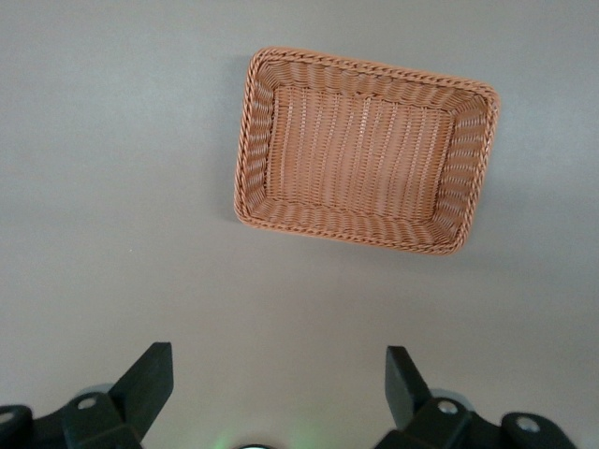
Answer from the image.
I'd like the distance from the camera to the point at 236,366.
The point at 236,366 sits about 63.7 cm away.
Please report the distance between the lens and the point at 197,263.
Estimated at 59.5 cm.
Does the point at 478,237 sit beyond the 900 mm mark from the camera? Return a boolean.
false
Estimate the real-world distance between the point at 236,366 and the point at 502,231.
Just about 50.5 cm.
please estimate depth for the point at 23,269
About 59.5 cm.
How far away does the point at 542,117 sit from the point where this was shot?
The point at 542,117 sits about 55.0 cm away.
